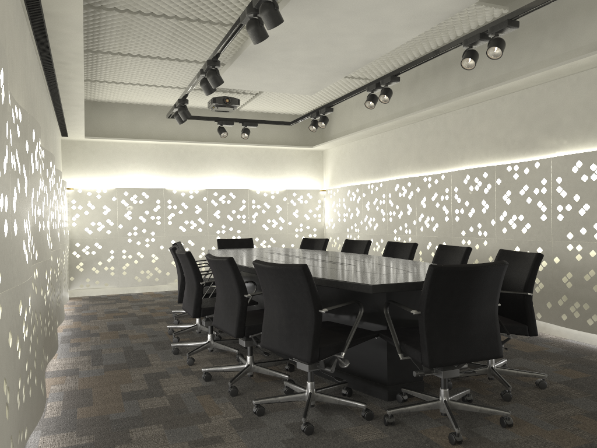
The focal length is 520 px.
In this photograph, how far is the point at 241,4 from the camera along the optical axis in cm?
369

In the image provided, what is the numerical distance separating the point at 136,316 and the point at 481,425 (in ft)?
12.4

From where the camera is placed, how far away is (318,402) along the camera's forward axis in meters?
2.68

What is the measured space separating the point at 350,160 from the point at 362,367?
470cm

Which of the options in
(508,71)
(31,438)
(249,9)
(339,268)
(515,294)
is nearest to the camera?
(31,438)

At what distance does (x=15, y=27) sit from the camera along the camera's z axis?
2.27 meters

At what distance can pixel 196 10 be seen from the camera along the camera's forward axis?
3.78m

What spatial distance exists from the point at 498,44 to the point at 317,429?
7.64 ft

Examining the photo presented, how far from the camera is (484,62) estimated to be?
15.7 ft

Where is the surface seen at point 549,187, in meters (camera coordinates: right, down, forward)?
(1.97, -0.29, 4.05)

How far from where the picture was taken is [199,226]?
716 cm

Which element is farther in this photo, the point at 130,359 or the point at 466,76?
the point at 466,76

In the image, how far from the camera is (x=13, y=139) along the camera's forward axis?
5.72 ft

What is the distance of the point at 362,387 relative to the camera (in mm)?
2830

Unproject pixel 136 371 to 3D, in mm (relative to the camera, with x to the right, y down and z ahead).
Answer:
(-1039, 942, 3309)

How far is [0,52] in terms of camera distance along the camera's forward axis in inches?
50.7

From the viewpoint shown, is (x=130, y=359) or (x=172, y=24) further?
(x=172, y=24)

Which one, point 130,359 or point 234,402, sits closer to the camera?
point 234,402

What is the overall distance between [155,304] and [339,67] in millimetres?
3467

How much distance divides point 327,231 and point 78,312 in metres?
3.67

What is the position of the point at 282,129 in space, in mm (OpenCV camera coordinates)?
(-241, -1426, 7781)

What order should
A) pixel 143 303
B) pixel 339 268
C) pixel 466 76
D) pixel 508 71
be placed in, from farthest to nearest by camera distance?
pixel 143 303
pixel 466 76
pixel 508 71
pixel 339 268

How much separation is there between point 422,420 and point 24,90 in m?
2.53
